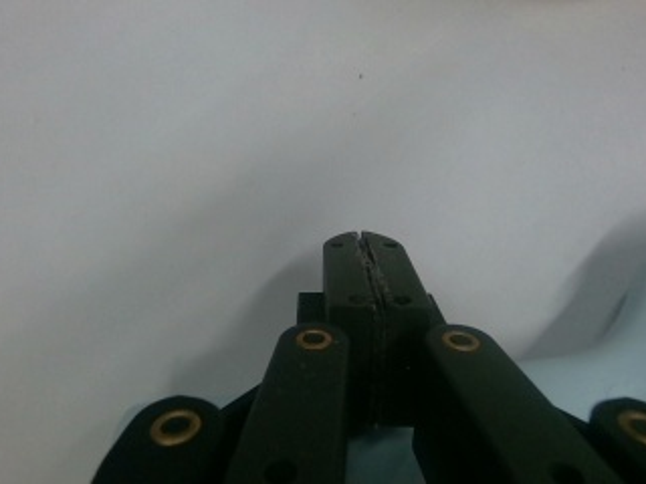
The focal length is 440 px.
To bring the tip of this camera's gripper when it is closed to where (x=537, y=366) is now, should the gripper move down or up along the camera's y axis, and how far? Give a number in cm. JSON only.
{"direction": "down", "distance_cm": 2.0}

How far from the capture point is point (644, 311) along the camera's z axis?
3.80 inches

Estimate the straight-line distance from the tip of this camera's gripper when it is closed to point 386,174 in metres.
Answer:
0.033

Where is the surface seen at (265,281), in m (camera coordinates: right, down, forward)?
(-0.015, 0.011, 0.118)

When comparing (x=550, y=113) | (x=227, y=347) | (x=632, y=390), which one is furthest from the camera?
(x=550, y=113)

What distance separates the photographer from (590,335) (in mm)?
103

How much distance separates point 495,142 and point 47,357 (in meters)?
0.138

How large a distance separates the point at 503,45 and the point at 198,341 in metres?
0.135

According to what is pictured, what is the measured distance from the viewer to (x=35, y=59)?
15.4 centimetres

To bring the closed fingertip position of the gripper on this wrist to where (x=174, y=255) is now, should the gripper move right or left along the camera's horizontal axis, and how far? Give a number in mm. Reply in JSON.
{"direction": "left", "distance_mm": 50}

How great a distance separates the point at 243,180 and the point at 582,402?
10.1cm

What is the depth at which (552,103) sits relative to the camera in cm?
13.6

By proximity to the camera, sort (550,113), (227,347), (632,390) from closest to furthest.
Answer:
(632,390), (227,347), (550,113)

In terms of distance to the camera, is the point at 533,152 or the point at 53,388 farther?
the point at 533,152

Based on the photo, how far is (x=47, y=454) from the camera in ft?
0.338

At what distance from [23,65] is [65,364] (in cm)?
11.0

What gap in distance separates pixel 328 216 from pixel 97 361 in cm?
7.1

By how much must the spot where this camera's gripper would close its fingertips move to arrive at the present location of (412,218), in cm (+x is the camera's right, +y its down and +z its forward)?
(1.6, -1.4, 1.0)

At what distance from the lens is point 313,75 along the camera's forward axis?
145 mm

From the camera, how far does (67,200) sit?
0.130 metres

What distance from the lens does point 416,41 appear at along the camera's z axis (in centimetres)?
14.9

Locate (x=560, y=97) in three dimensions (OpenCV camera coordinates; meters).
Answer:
(0.074, -0.045, 0.137)

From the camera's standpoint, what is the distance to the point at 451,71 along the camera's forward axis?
0.143m

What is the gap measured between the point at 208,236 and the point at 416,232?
5.8cm

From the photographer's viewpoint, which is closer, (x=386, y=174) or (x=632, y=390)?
(x=632, y=390)

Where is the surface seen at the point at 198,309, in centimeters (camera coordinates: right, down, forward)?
(-3.3, 1.8, 11.5)
